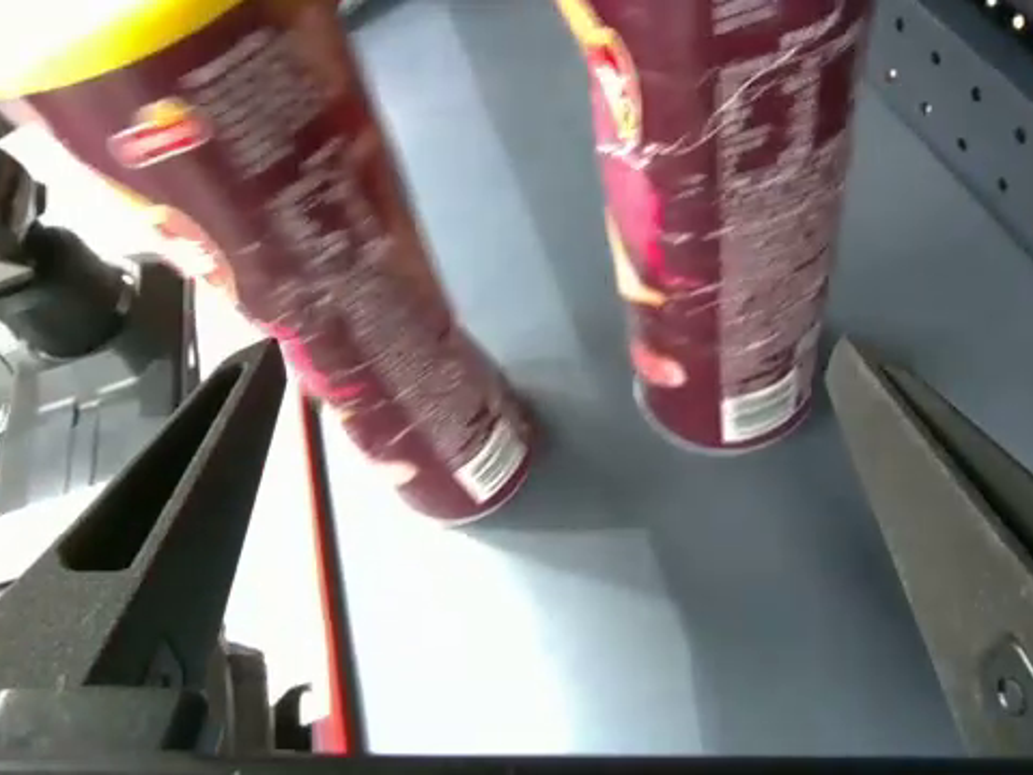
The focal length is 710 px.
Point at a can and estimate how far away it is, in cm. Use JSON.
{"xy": [196, 95], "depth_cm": 11.2}
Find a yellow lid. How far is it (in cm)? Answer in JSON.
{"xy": [1, 46], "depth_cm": 10.8}
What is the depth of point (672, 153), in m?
0.14
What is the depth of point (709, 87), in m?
0.12
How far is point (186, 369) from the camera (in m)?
0.54
